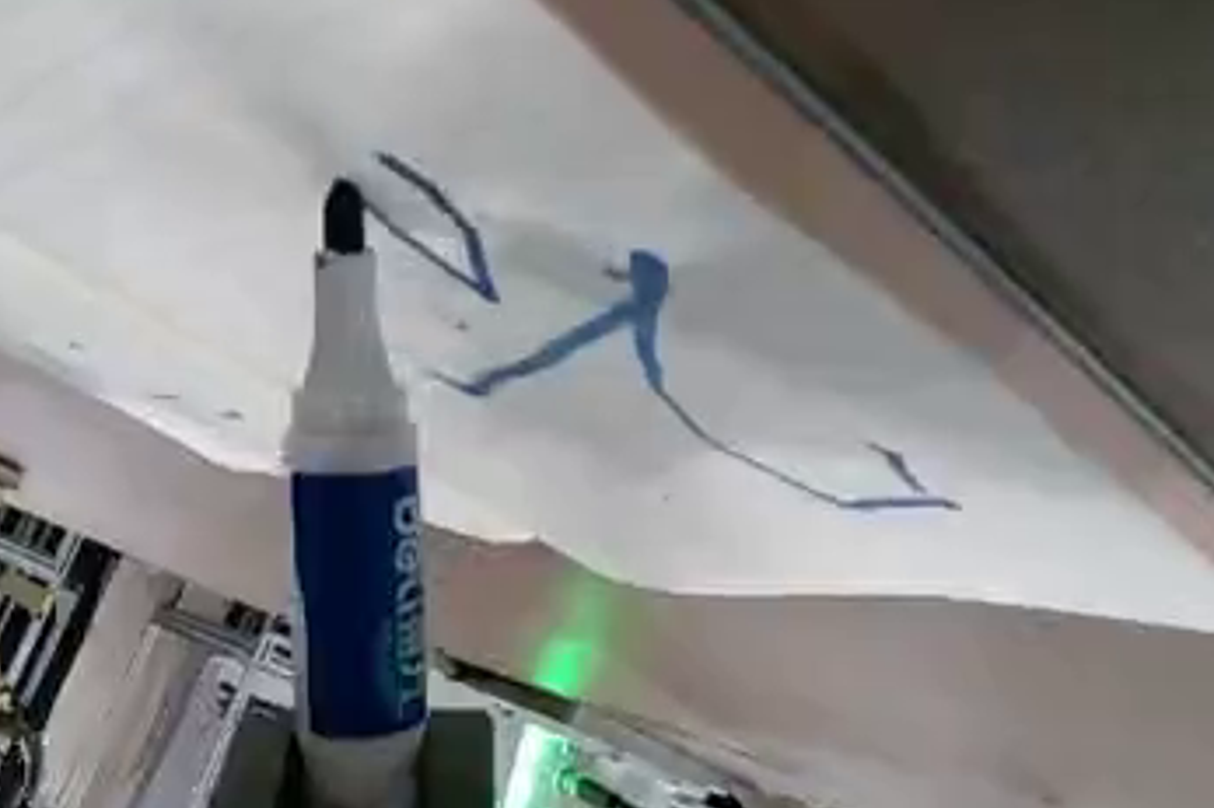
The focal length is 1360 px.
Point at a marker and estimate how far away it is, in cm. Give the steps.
Location: (355, 484)
Edge pixels: (295, 520), (417, 513)
Apparent span = √((417 − 295)² + (520 − 513)²) = 122 px
Physical span ≈ 1.2 cm
Distance from the camera = focal length × physical span ÷ apparent span = 1360 × 1.2 ÷ 122 = 13.4 cm
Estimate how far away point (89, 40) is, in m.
0.133
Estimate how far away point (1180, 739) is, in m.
0.272
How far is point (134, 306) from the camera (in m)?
0.219
